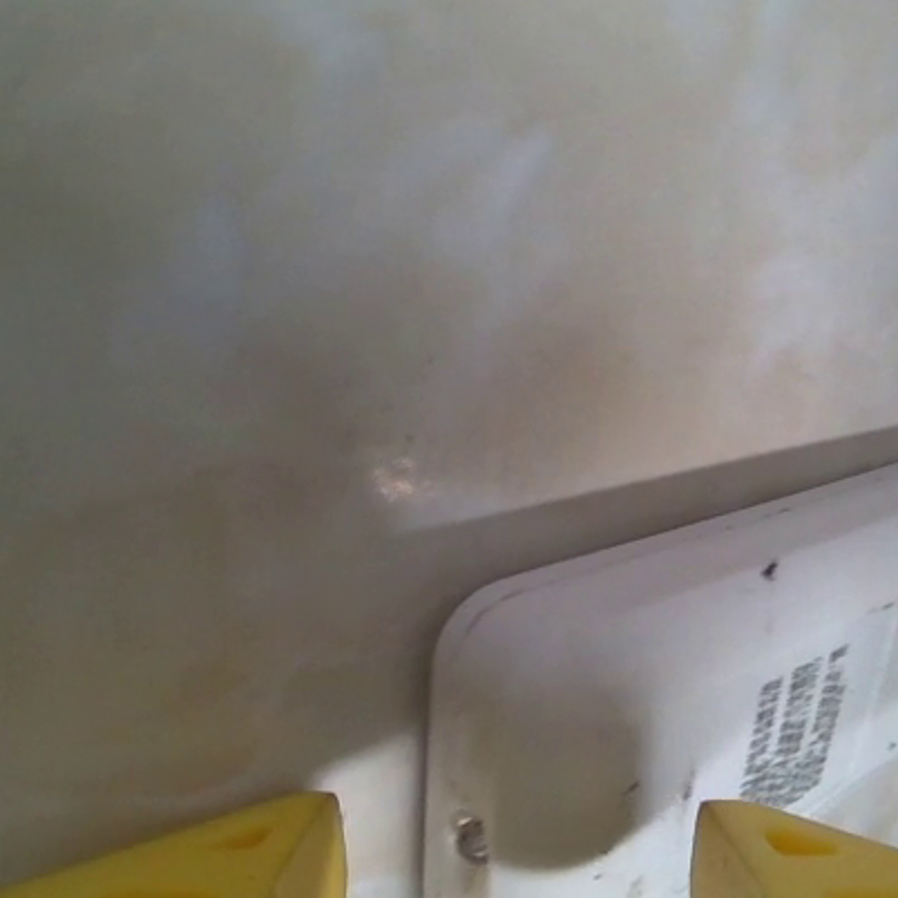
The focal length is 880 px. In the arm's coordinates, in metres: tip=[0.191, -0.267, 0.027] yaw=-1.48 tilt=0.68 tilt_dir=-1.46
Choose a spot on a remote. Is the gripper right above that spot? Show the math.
Remote: at (704, 713)
Where the gripper would land: (519, 839)
Offset right in the picture ≈ 0.023 m
Offset up in the picture ≈ 0.008 m
Picture right, in the arm's axes = (cos(yaw), sin(yaw)) = (cos(-1.48), sin(-1.48)) = (0.091, -0.996)
Picture up, in the arm's axes = (-sin(yaw), cos(yaw)) = (0.996, 0.091)
Move = offset right * picture right + offset up * picture up = 0.023 * (0.091, -0.996) + 0.008 * (0.996, 0.091) = (0.010, -0.022) m
Goal = tip + move = (0.191, -0.267) + (0.010, -0.022) = (0.201, -0.289) m
Length of the move = sqrt(0.010^2 + (-0.022)^2) = 0.024 m
Lined up (within 0.02 m)? 0.024 >= 0.02, so no
